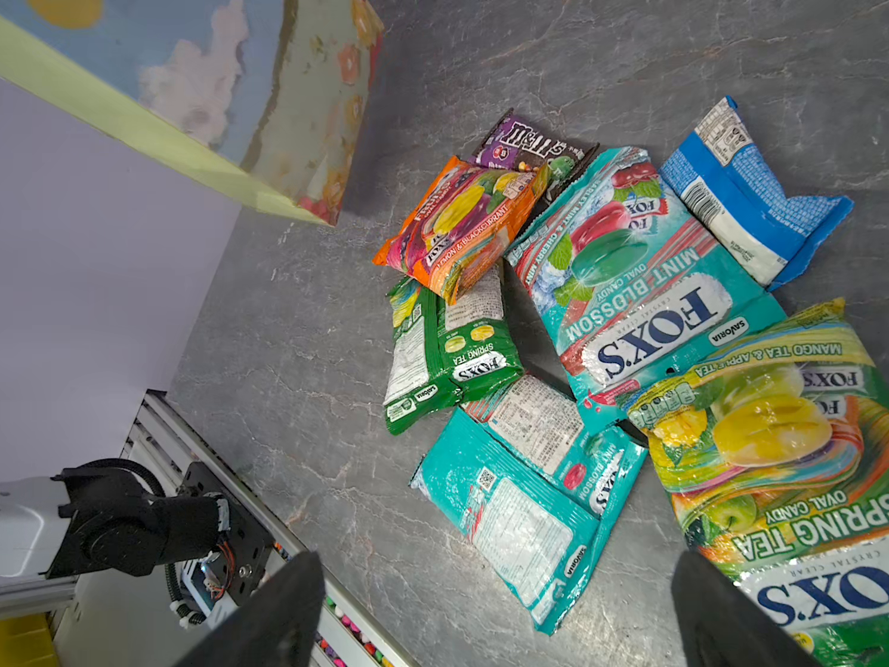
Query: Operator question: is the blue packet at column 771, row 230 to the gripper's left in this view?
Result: no
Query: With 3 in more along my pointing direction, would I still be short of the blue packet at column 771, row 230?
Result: yes
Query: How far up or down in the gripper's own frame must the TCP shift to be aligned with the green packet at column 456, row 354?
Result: 5.1 cm down
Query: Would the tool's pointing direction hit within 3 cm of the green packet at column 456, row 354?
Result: no
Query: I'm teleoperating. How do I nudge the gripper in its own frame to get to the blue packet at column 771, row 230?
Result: 16.1 cm right, 4.0 cm up, 17.9 cm forward
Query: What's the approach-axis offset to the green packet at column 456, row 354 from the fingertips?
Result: 20.6 cm
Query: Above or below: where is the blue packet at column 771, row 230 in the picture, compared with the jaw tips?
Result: above
